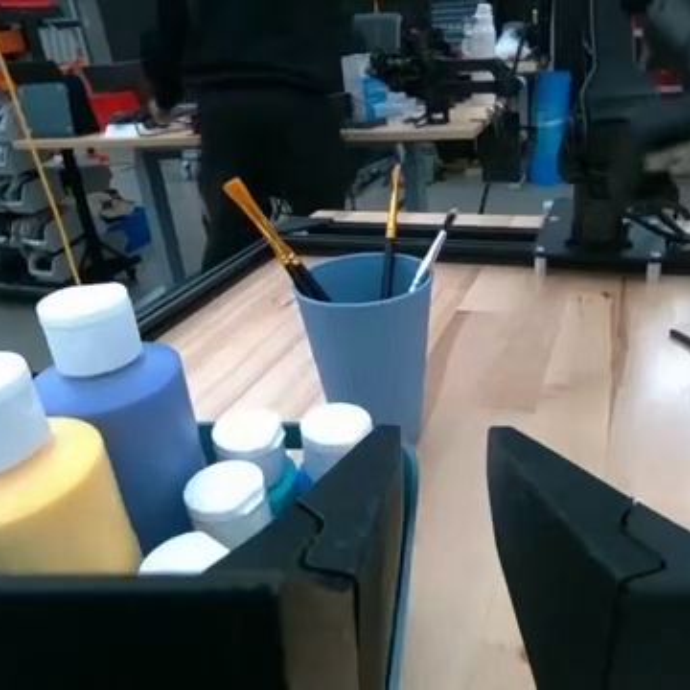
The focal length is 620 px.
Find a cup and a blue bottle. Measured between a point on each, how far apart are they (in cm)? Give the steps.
Cup: at (367, 328), depth ≈ 34.6 cm
Blue bottle: at (110, 384), depth ≈ 19.9 cm
Offset in the image plane ≈ 8.0 cm
Depth offset = 34.6 − 19.9 = 14.7 cm
Straight-line distance = √(offset in the image plane² + depth offset²) = √(8.0² + 14.7²) = 16.7 cm
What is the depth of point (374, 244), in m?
0.710
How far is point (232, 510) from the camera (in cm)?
20.1
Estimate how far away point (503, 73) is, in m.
1.936
